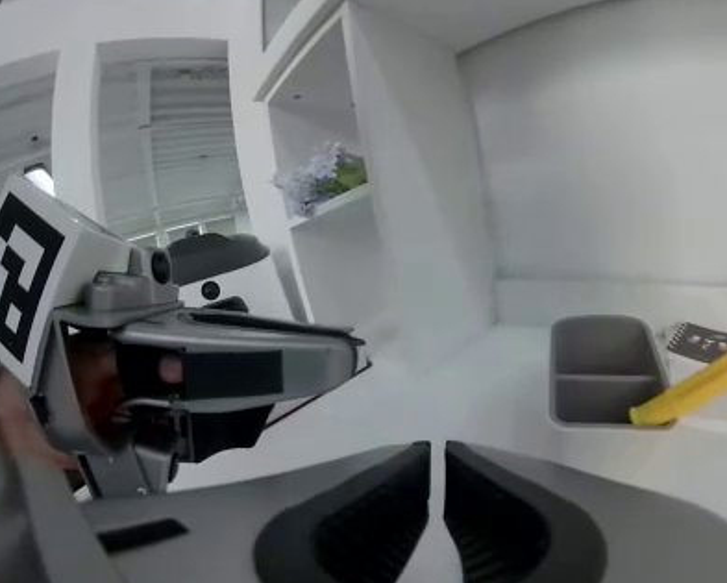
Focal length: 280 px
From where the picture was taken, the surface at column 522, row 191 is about 0.40 meters away.
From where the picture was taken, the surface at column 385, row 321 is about 0.64 meters away.
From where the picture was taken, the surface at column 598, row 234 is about 0.32 meters away.
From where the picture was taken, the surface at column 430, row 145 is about 0.37 meters away.
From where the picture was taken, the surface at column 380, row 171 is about 0.32 meters away.
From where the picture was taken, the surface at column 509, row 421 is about 0.23 meters away.
